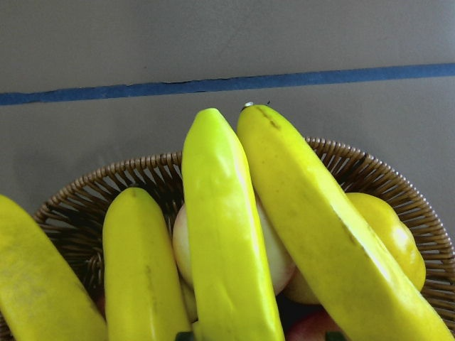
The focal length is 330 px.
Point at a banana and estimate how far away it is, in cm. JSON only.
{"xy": [354, 276], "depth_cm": 15.0}
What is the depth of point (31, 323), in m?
0.16
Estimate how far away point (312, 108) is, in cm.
25.8
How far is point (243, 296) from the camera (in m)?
0.14
